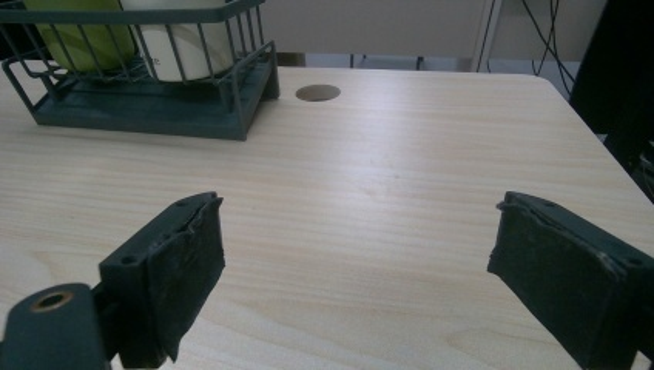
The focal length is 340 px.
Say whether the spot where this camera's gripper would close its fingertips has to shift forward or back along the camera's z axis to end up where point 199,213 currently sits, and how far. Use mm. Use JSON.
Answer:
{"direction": "back", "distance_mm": 31}

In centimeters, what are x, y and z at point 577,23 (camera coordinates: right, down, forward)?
(93.8, -60.1, 124.3)

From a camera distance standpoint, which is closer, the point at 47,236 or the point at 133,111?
the point at 47,236

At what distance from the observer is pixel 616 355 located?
6.7 centimetres

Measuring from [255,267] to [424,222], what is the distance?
0.341 feet

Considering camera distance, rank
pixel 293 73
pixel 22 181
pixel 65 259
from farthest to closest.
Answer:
1. pixel 293 73
2. pixel 22 181
3. pixel 65 259

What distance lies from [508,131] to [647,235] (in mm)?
128

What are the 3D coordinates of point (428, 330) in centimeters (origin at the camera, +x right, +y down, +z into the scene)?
(4.6, 6.6, 15.1)

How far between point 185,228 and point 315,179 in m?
0.17

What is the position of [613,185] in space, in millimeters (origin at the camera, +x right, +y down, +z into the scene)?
(195, 1, 227)

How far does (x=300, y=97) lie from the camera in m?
0.37

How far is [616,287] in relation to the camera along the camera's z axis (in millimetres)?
62

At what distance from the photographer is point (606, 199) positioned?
216 mm

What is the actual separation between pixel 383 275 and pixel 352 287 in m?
0.02

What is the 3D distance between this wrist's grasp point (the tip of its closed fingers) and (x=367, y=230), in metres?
0.09

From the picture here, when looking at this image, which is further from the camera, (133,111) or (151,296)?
(133,111)

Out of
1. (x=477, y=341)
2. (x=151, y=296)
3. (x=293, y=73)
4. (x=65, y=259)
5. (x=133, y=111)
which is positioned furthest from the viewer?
(x=293, y=73)

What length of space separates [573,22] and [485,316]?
153.6 cm

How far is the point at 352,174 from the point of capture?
0.813 feet

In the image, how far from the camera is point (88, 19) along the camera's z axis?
0.26 m

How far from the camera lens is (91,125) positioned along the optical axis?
321 millimetres

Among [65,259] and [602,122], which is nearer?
[65,259]

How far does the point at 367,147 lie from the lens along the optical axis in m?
0.28

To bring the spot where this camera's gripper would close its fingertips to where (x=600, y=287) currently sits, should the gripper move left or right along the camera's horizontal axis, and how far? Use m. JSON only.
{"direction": "right", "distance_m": 0.044}

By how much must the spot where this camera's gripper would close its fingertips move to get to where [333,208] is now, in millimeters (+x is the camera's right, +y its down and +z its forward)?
(-4, 9, 106)

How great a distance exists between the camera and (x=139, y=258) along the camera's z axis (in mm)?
61

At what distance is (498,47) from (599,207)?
1419 millimetres
